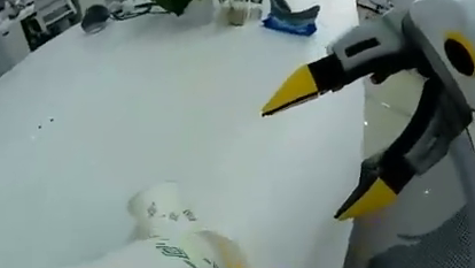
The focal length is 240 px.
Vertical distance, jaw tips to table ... 0.160 m
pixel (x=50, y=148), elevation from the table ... 0.000 m
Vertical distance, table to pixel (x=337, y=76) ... 0.209 m
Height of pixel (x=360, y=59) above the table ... 0.225 m
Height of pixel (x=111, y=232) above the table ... 0.000 m
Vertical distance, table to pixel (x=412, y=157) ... 0.188 m
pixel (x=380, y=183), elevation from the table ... 0.166 m
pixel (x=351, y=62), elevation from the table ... 0.221 m
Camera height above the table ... 0.289 m
